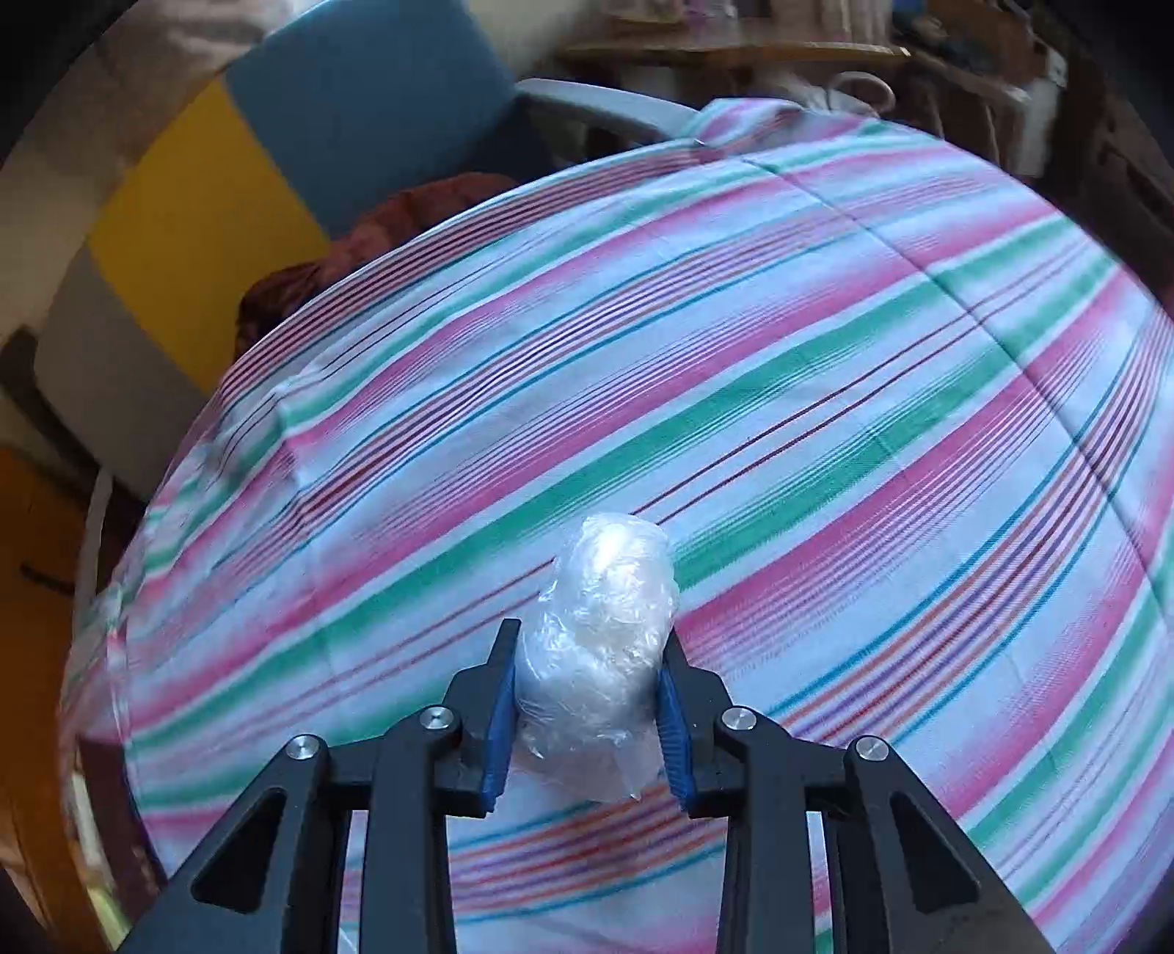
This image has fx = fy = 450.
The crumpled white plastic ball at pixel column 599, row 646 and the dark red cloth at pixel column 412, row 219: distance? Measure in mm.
503
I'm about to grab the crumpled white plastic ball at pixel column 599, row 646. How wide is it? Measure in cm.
3.3
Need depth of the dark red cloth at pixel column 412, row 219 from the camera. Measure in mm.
396
